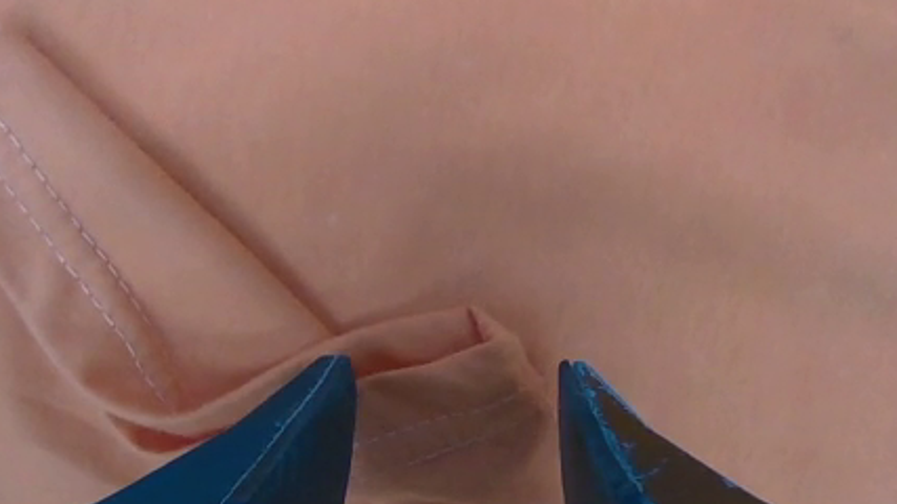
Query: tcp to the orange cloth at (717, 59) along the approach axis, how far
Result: 5.3 cm
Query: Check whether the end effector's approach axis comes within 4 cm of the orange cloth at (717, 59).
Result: no
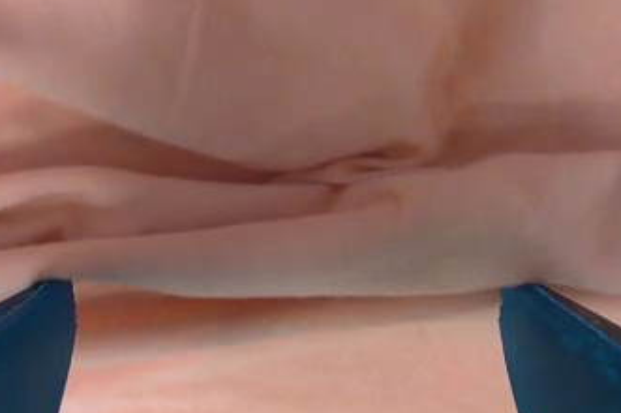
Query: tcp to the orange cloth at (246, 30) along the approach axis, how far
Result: 3.1 cm
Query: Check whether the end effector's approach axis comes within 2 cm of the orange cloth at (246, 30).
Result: no
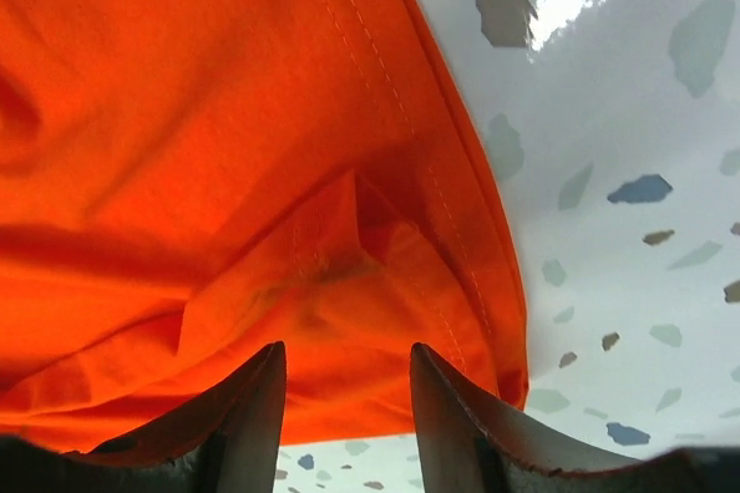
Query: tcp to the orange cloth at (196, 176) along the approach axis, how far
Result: 4.4 cm
